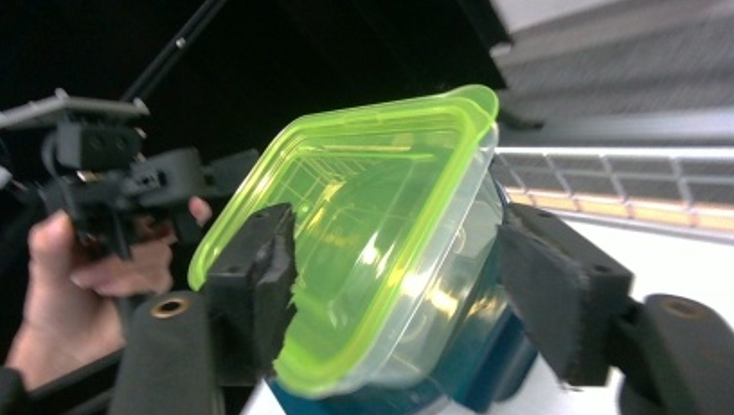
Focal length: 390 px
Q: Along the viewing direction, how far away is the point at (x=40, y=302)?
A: roughly 25.5 cm
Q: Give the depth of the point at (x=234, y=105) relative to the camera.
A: roughly 114.1 cm
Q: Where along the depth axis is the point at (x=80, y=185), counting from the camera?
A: roughly 21.2 cm
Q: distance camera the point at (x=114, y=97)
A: roughly 95.6 cm
